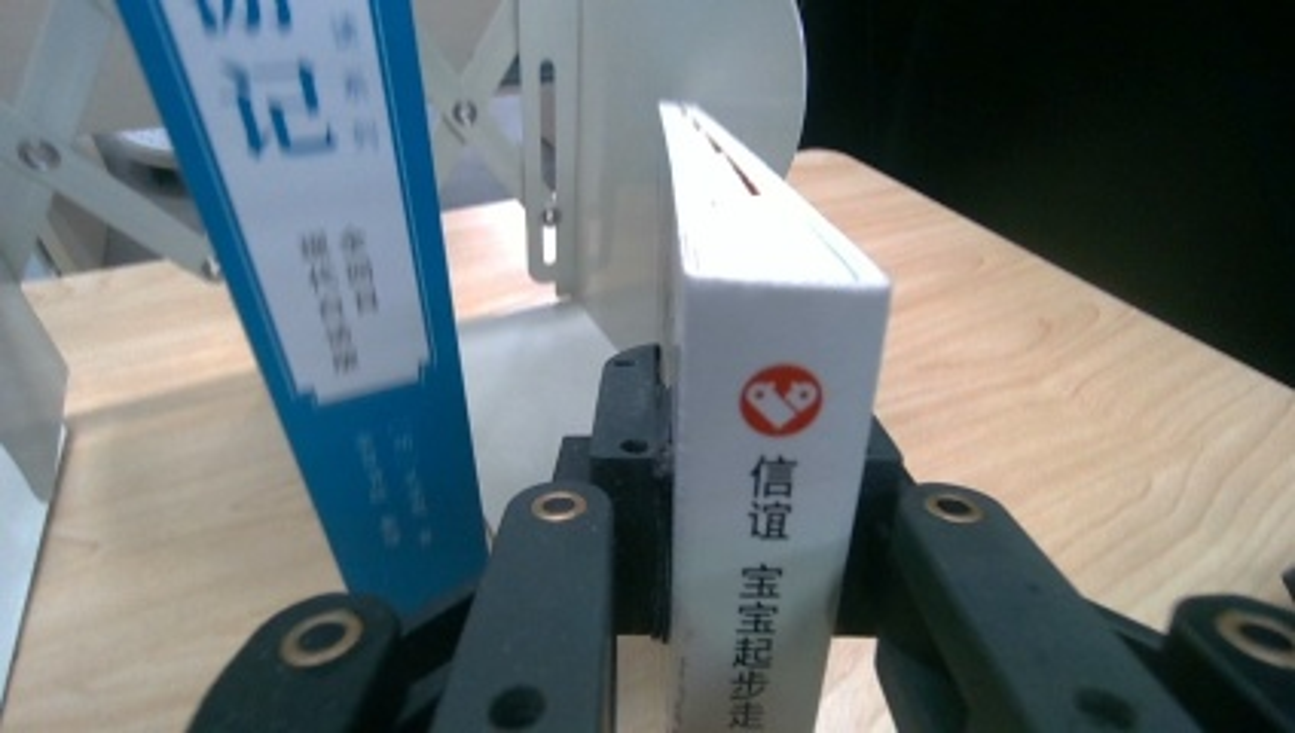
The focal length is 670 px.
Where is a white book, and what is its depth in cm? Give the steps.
Position in the image: (780, 294)
Edges: (675, 419), (867, 416)
Apparent size = sqrt((867 - 675)^2 + (419 - 416)^2) = 192 px
Physical size: about 1.8 cm
Depth = focal length * physical size / apparent size = 670 * 1.8 / 192 = 6.3 cm
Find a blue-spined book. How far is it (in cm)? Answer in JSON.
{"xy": [285, 83], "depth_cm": 7.3}
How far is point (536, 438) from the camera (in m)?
0.259
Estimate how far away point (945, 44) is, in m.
1.254
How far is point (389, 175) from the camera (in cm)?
8.4
